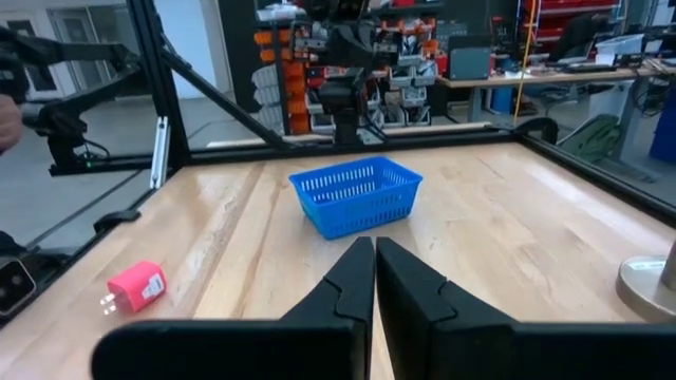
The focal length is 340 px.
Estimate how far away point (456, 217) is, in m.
0.46
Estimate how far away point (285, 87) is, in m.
2.42
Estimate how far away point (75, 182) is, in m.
3.03
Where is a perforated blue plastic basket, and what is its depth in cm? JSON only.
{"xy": [339, 206], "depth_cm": 41.2}
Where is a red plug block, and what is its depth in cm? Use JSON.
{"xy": [137, 285], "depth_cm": 32.6}
